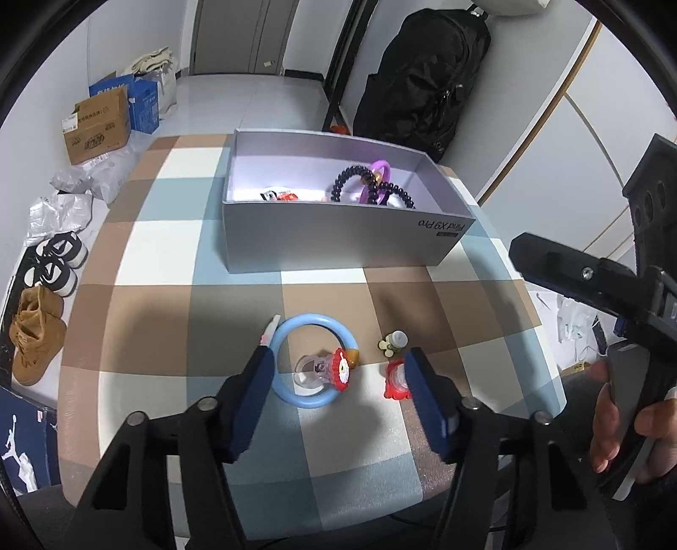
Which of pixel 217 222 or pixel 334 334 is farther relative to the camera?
pixel 217 222

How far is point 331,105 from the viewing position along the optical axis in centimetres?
89.5

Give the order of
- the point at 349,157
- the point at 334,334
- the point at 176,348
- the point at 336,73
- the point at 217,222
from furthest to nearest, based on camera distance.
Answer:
1. the point at 336,73
2. the point at 349,157
3. the point at 217,222
4. the point at 334,334
5. the point at 176,348

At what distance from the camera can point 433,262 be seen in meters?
0.221

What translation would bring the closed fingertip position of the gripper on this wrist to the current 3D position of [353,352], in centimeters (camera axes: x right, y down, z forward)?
(1.0, 0.3, 2.4)

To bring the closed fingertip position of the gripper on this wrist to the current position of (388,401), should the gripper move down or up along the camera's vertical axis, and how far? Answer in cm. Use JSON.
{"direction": "down", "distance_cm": 3.6}

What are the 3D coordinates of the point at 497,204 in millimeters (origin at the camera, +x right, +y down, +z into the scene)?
(343, -180, 465)

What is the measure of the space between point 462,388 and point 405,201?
0.174 m

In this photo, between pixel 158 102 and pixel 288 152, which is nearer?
pixel 288 152

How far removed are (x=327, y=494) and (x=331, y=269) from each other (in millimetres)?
152

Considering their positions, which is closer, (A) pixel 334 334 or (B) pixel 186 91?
(A) pixel 334 334

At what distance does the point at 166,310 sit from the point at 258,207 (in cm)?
8.9

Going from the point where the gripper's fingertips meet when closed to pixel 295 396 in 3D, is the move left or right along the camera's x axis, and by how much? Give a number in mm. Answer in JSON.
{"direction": "left", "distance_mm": 22}

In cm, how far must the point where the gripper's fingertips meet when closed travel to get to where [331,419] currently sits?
4.1

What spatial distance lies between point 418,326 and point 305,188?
15.9cm

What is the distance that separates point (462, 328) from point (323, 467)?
0.495 ft

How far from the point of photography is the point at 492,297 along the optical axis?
0.229m

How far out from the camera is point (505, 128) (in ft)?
1.094

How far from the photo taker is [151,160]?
0.207 m

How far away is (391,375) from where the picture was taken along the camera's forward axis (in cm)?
15.4

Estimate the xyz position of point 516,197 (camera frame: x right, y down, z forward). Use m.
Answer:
(0.390, -0.199, 0.446)

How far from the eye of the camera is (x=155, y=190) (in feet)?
0.617

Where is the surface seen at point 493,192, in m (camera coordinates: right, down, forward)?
(0.313, -0.194, 0.434)

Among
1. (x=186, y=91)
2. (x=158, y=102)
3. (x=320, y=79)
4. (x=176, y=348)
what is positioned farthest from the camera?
(x=320, y=79)

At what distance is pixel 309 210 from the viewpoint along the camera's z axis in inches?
5.45

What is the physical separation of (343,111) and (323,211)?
139.3 centimetres

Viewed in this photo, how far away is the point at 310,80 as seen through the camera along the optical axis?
1778 millimetres
